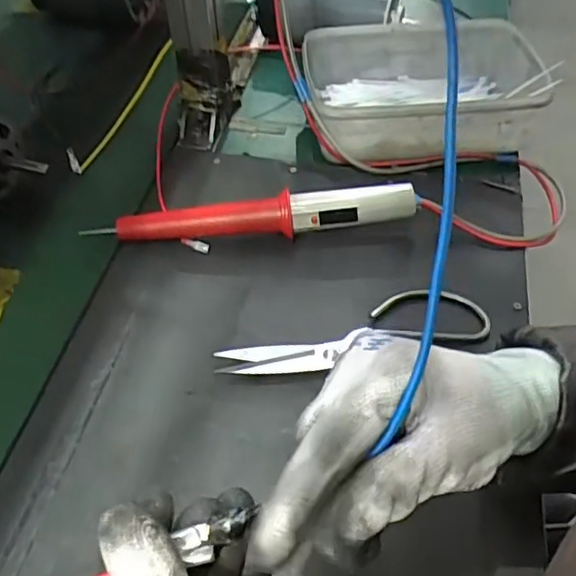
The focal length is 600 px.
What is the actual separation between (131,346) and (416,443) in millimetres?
273

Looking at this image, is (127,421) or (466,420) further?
(127,421)

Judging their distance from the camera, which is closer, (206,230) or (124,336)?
(124,336)

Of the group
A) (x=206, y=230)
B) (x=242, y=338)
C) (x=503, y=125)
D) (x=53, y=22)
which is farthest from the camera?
(x=53, y=22)

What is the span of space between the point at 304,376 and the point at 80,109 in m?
0.49

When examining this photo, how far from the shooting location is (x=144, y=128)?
62.3cm

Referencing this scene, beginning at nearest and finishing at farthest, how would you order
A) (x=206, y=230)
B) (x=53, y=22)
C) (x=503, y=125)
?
(x=206, y=230)
(x=503, y=125)
(x=53, y=22)

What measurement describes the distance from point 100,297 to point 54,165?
0.22 meters

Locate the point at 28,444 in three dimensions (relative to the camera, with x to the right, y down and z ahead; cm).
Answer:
(-17.5, 10.6, 40.3)

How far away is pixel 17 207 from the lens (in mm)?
576

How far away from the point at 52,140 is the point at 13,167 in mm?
83

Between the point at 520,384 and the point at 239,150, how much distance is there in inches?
16.46

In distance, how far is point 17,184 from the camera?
0.58 m

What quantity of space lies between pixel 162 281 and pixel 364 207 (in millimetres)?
178

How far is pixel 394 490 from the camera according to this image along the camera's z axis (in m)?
0.23

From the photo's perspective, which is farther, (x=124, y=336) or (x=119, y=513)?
(x=124, y=336)

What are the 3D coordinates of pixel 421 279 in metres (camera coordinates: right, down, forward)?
(0.109, -0.007, 0.487)

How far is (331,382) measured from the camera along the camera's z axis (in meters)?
0.26

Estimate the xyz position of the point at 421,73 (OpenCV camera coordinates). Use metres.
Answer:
(0.149, -0.239, 0.667)

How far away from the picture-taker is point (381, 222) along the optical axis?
512 mm

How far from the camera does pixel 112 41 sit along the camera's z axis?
78.8 centimetres

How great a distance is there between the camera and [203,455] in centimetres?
39.4

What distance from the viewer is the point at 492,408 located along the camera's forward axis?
250mm
